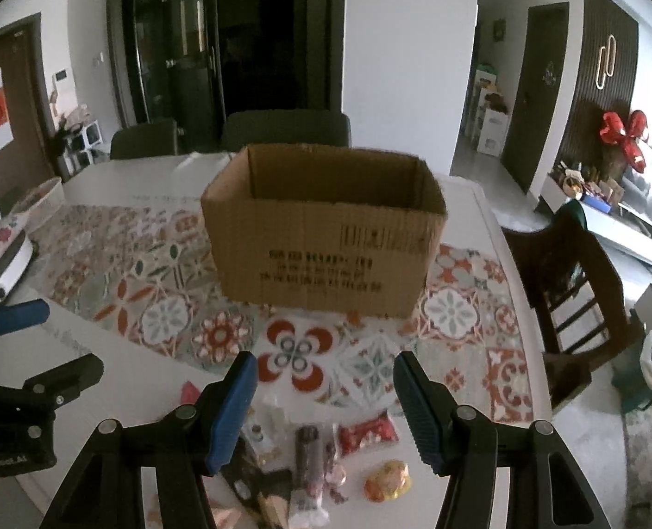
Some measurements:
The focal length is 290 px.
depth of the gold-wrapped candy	18.3cm.
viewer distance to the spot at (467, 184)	61.4cm.
